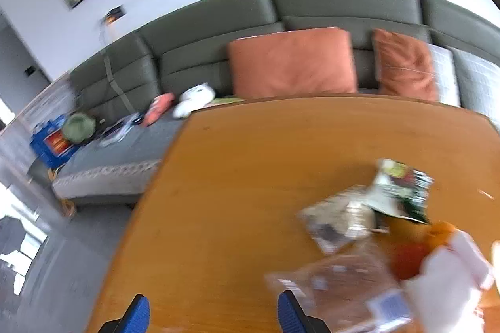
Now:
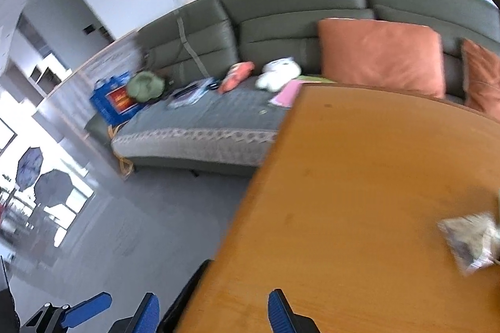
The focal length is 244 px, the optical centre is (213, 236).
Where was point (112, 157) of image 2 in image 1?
[55, 199]
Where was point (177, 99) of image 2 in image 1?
[107, 138]
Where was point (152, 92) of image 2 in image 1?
[84, 133]
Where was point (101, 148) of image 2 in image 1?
[44, 191]
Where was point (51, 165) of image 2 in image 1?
[3, 212]
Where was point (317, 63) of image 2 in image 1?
[229, 85]
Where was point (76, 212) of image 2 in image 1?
[32, 257]
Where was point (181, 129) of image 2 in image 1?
[109, 167]
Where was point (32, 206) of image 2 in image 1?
out of view
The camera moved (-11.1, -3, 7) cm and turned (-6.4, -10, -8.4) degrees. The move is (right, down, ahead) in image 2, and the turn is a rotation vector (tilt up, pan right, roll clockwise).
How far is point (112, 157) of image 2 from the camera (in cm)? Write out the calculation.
Match in image 1: (55, 199)
Lens distortion: too large to triangulate
Depth: about 169.6 cm
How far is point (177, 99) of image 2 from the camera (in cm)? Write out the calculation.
Match in image 1: (107, 138)
Lens distortion: too large to triangulate
Depth: about 122.2 cm
